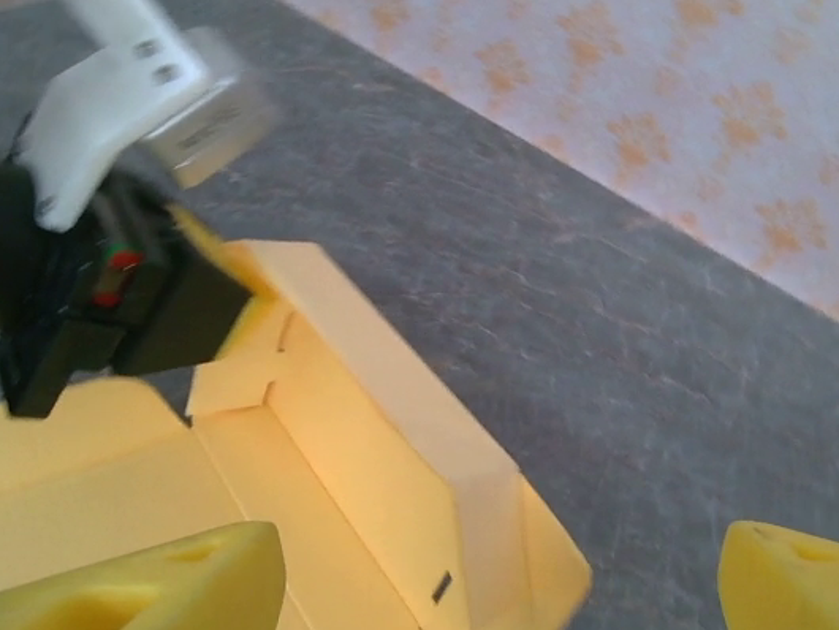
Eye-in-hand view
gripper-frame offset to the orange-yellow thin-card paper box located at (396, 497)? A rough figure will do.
2 inches left; 4 inches down; 5 inches forward.
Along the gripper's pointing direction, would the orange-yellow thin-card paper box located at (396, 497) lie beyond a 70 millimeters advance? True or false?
True.
